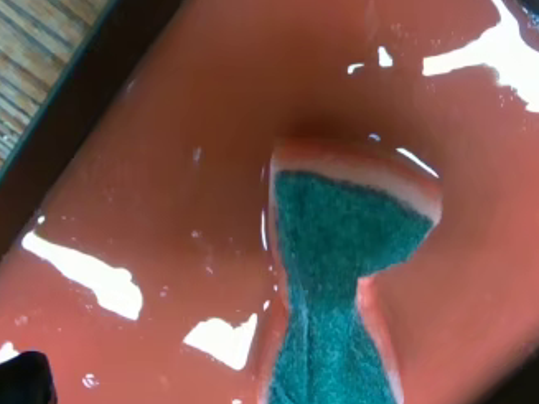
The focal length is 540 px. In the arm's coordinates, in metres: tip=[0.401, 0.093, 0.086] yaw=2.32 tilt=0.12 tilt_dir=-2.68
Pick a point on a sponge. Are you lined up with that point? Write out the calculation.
Sponge: pixel (337, 289)
Going straight down, the gripper lands at: (304, 239)
Gap right in the picture ~ 0.010 m
Gap up in the picture ~ -0.016 m
Picture right, in the arm's axes = (cos(yaw), sin(yaw)) = (cos(2.32), sin(2.32)) = (-0.681, 0.732)
Picture up, in the arm's axes = (-sin(yaw), cos(yaw)) = (-0.732, -0.681)
Move = gap right * picture right + gap up * picture up = 0.010 * (-0.681, 0.732) + (-0.016) * (-0.732, -0.681) = (0.005, 0.018) m
New position = tip + move = (0.401, 0.093) + (0.005, 0.018) = (0.406, 0.111) m
Length of the move = sqrt(0.005**2 + 0.018**2) = 0.019 m
Lined up (within 0.02 m)? 0.019 < 0.02, so yes
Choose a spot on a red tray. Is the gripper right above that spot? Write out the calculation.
Red tray: pixel (164, 142)
Going straight down, the gripper lands at: (304, 239)
Gap right in the picture ~ -0.044 m
Gap up in the picture ~ 0.022 m
Picture right, in the arm's axes = (cos(yaw), sin(yaw)) = (cos(2.32), sin(2.32)) = (-0.681, 0.732)
Picture up, in the arm's axes = (-sin(yaw), cos(yaw)) = (-0.732, -0.681)
Move = gap right * picture right + gap up * picture up = -0.044 * (-0.681, 0.732) + 0.022 * (-0.732, -0.681) = (0.014, -0.047) m
New position = tip + move = (0.401, 0.093) + (0.014, -0.047) = (0.415, 0.046) m
Length of the move = sqrt(0.014**2 + (-0.047)**2) = 0.049 m
Lined up (within 0.02 m)? 0.049 >= 0.02, so no
